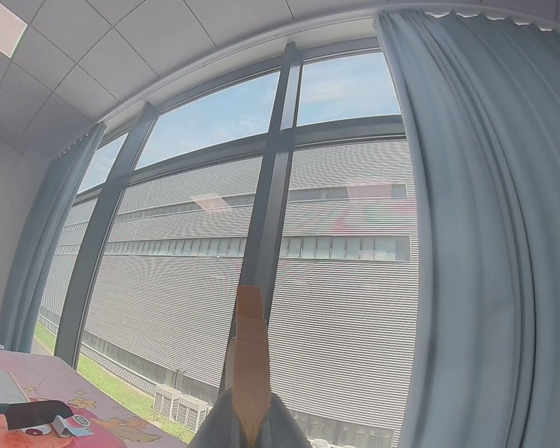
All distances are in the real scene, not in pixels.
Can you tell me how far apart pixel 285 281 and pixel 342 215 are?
1.146 feet

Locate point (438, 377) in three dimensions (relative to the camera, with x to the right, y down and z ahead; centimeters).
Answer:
(37.7, 33.0, 43.1)

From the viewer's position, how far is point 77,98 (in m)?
1.912

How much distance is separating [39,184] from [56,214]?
1.813m

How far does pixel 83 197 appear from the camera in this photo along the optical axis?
6.513ft

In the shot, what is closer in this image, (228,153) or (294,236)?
(294,236)

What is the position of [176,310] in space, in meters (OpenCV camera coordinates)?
(-0.495, 0.409, 1.042)

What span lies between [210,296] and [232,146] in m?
0.816

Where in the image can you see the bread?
[252, 356]

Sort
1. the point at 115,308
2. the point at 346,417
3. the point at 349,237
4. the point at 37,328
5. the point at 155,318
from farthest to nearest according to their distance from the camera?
the point at 37,328
the point at 115,308
the point at 155,318
the point at 349,237
the point at 346,417

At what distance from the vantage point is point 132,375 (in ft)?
3.169

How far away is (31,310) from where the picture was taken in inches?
52.96

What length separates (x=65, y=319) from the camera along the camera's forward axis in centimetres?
120.5

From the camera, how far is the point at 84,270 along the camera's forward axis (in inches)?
55.45

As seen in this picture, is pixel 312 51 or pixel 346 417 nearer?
pixel 346 417

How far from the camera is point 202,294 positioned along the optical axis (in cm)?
103.0

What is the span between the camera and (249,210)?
1.140 m

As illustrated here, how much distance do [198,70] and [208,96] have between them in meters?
0.245
